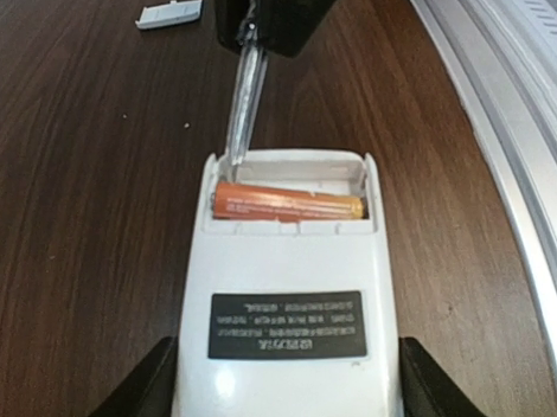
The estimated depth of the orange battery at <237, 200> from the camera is 11.2 cm.
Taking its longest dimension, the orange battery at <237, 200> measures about 4.3 cm.
